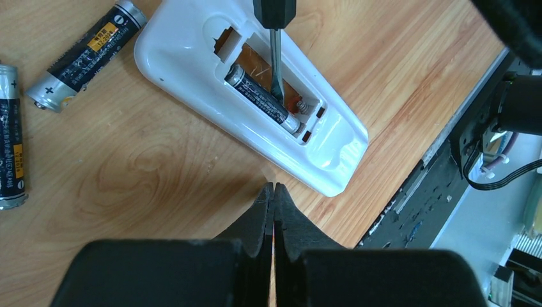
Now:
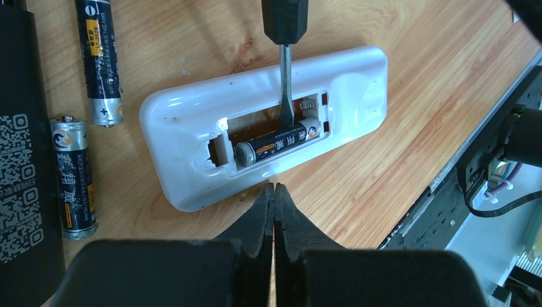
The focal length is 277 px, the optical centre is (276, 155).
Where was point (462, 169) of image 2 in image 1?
[455, 141]
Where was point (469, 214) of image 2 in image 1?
[467, 187]
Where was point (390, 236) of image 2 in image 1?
[383, 214]
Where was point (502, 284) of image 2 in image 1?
[503, 264]
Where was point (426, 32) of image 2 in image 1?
out of view
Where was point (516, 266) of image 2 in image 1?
[516, 248]
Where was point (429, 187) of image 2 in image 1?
[422, 160]
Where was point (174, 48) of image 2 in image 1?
out of view
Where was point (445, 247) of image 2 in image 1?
[442, 228]
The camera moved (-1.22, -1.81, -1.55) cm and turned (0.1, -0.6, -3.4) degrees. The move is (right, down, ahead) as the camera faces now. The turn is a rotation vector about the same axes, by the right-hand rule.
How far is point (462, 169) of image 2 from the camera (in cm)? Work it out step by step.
In image 1: (455, 141)
Lens distortion: small
Corrected for the turn = (455, 141) rotated by (-0.1, 0.6, 3.4) degrees = (460, 152)
Disparity in y = 152 − 169 = -17 px
Pixels from centre = 152 − 155 = -3 px
Depth = (focal length × move down − pixels from centre × move ahead) ÷ disparity = (277 × (-1.81) − (-3) × (-1.55)) ÷ (-17) = (-501.37 − 4.65) ÷ (-17) = -506.02 ÷ (-17) = 29.8 cm
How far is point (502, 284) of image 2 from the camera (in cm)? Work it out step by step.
In image 1: (503, 264)
Lens distortion: small
Corrected for the turn = (503, 264) rotated by (-0.1, 0.6, 3.4) degrees = (501, 279)
Disparity in y = 279 − 284 = -5 px, too small to triangulate
Estimated depth ≈ 64.8 cm
